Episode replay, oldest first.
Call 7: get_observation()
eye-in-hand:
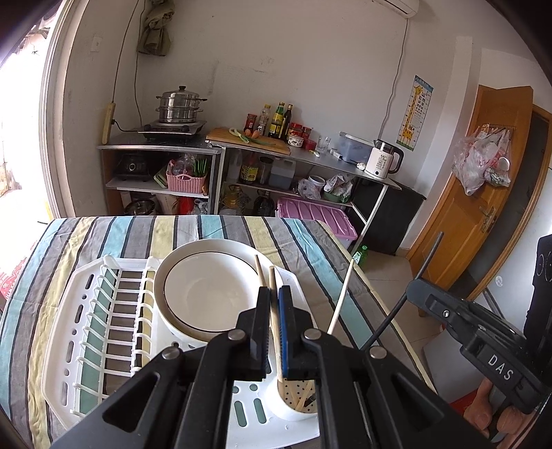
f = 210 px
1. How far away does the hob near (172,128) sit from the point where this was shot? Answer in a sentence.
The picture puts the hob near (172,128) at a depth of 89.2 centimeters.
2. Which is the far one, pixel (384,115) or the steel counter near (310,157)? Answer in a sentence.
Comparing how far pixel (384,115) and the steel counter near (310,157) are from the camera, the farther is pixel (384,115).
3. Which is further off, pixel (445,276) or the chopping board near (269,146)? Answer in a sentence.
When pixel (445,276) and the chopping board near (269,146) are compared by camera distance, the farther is pixel (445,276).
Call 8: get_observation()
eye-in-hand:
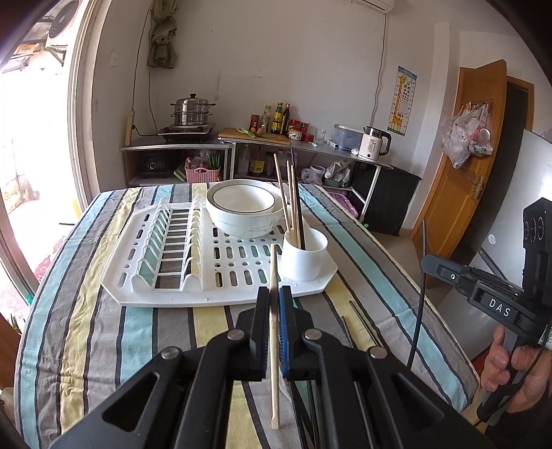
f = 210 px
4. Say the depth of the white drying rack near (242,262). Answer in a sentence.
Along the camera's viewing axis, the white drying rack near (242,262) is 34.8 centimeters out.
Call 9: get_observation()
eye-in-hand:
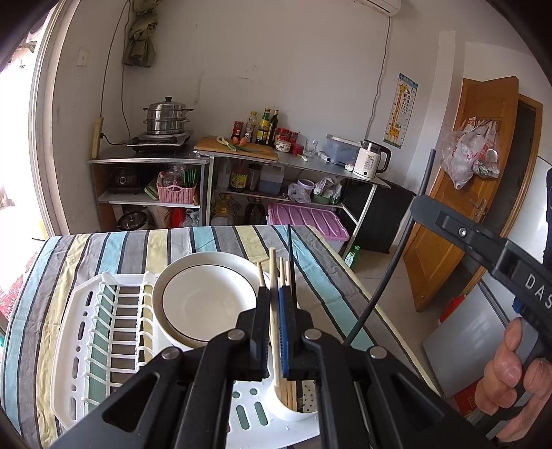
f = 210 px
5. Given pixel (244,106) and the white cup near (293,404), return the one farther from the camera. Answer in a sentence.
Between the white cup near (293,404) and pixel (244,106), the one that lies farther from the camera is pixel (244,106).
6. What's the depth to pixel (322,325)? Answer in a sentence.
The estimated depth of pixel (322,325) from the camera is 32.4 centimeters.
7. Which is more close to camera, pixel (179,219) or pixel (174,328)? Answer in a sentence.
For pixel (179,219) versus pixel (174,328), closer to the camera is pixel (174,328).
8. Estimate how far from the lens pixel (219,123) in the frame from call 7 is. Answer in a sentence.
Along the camera's viewing axis, pixel (219,123) in the frame from call 7 is 125.1 centimeters out.
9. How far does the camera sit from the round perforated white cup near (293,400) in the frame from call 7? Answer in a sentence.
The round perforated white cup near (293,400) in the frame from call 7 has a depth from the camera of 15.3 centimeters.
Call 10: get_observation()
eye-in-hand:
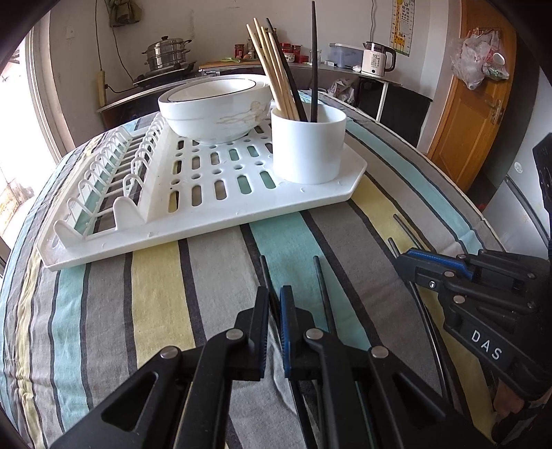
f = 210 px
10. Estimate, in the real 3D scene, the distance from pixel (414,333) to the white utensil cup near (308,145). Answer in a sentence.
The actual distance between pixel (414,333) and the white utensil cup near (308,145) is close to 16.1 centimeters.
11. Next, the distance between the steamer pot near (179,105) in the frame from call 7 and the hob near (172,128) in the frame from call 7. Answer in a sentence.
The steamer pot near (179,105) in the frame from call 7 and the hob near (172,128) in the frame from call 7 sit about 15.4 centimeters from each other.
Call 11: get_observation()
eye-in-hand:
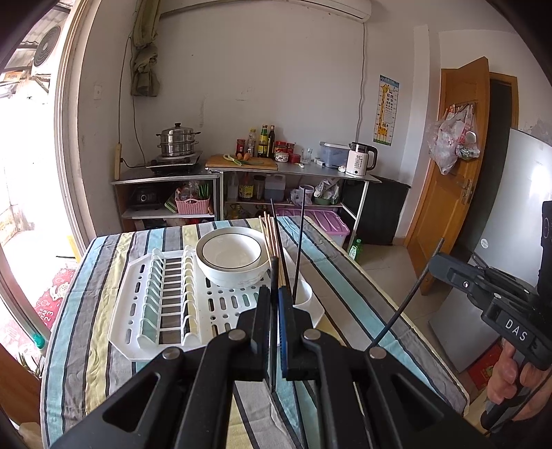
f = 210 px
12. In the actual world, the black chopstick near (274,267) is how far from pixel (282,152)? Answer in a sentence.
distance from the black chopstick near (274,267) to pixel (282,152) is roughly 150.8 centimeters
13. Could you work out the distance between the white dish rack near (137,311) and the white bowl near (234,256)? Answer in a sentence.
The 3D distance between the white dish rack near (137,311) and the white bowl near (234,256) comes to 22.7 centimeters.
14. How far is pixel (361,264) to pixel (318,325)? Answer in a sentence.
Pixel (361,264) and pixel (318,325) are 149.0 centimeters apart.
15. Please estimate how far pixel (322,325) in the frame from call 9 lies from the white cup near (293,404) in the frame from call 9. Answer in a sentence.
Pixel (322,325) in the frame from call 9 and the white cup near (293,404) in the frame from call 9 sit about 17.9 centimeters from each other.
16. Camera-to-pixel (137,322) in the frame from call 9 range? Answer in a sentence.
Measured from the camera, pixel (137,322) in the frame from call 9 is 24.2 centimeters away.
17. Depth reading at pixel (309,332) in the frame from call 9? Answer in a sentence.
The camera depth at pixel (309,332) in the frame from call 9 is 7.9 centimeters.
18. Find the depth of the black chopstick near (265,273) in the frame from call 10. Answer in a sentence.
The camera depth at the black chopstick near (265,273) in the frame from call 10 is 14.2 centimeters.
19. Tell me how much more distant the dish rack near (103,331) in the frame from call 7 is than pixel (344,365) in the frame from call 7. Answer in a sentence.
With pixel (344,365) in the frame from call 7 set to zero depth, the dish rack near (103,331) in the frame from call 7 sits at 13.1 centimeters.
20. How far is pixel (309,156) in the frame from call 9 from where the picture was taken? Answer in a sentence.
Seen from the camera, pixel (309,156) in the frame from call 9 lies at a depth of 134.1 centimeters.
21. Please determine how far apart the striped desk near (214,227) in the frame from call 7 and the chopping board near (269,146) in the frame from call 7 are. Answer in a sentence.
Measured point to point, the striped desk near (214,227) in the frame from call 7 and the chopping board near (269,146) in the frame from call 7 are 72.1 centimeters apart.
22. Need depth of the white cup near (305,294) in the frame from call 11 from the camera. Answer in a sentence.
The picture puts the white cup near (305,294) in the frame from call 11 at a depth of 34.6 centimeters.
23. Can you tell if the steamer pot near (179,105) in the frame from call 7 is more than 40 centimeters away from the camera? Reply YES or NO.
YES
